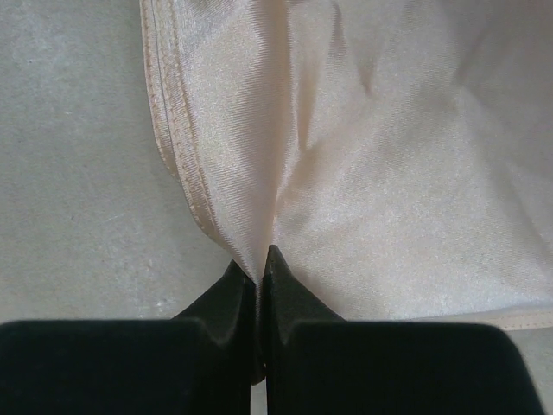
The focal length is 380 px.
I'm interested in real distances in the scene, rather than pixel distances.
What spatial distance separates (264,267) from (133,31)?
0.106m

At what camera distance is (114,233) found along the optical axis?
0.508ft

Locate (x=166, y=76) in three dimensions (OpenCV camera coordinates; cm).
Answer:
(-3.5, -4.1, 11.7)

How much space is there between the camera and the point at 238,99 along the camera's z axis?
0.121m

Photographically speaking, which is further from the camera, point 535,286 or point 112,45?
point 535,286

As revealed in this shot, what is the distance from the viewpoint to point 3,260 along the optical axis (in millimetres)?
153

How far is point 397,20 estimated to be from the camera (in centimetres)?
15.0

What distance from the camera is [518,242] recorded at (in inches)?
6.55

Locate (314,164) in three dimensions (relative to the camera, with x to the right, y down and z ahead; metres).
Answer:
(0.015, -0.017, 0.154)

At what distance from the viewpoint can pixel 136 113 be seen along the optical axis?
0.149 m

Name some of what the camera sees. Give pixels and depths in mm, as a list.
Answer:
- napkin [425,173]: 161 mm

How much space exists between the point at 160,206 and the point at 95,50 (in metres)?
0.066

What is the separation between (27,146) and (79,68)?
38mm

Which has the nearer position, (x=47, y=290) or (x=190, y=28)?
(x=190, y=28)

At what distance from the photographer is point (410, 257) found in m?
0.165

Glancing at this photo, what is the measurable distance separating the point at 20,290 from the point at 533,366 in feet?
0.765

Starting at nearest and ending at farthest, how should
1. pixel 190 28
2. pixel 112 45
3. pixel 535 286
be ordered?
pixel 190 28 → pixel 112 45 → pixel 535 286

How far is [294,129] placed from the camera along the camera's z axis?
149 millimetres
